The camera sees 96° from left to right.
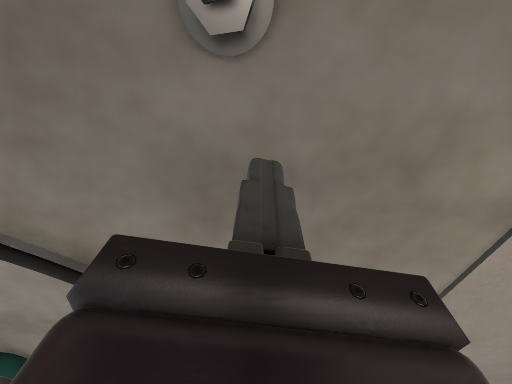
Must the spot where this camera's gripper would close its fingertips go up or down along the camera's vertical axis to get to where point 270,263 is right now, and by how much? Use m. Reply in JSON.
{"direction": "down", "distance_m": 0.029}

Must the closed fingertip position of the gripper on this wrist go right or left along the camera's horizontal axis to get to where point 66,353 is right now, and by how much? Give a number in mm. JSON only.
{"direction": "left", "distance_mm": 38}

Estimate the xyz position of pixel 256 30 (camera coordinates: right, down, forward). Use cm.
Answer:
(0.0, -14.1, 20.3)

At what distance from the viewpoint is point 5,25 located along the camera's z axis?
21.3 centimetres

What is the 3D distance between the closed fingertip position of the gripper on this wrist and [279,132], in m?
0.126

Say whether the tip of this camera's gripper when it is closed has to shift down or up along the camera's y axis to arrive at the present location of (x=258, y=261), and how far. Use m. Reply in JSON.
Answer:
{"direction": "down", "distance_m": 0.029}

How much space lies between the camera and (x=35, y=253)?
15.46 inches

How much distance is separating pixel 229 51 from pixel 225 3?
0.043 metres

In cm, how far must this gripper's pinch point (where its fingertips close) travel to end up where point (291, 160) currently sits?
13.8

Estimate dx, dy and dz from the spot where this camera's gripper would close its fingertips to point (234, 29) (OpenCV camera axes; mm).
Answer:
(-21, -117, 27)

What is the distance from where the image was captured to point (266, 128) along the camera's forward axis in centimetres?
26.1

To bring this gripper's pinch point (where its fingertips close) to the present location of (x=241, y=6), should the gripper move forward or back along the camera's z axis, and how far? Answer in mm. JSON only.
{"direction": "forward", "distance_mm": 19}

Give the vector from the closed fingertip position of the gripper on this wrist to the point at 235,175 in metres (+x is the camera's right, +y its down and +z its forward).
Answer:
(-0.031, -0.012, 0.143)

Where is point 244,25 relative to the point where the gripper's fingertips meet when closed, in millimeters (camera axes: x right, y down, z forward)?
(-13, -119, 26)

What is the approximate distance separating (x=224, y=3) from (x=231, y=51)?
0.139 feet

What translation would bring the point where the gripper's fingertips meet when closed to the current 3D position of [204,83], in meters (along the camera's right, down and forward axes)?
(-0.057, -0.101, 0.083)

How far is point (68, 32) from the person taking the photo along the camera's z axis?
0.215 metres

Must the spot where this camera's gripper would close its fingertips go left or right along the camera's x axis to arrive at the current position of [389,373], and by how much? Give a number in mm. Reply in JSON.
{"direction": "right", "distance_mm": 23}

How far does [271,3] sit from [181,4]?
7.5 cm

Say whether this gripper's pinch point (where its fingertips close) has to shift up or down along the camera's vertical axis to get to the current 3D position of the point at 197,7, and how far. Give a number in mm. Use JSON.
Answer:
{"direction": "up", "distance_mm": 128}
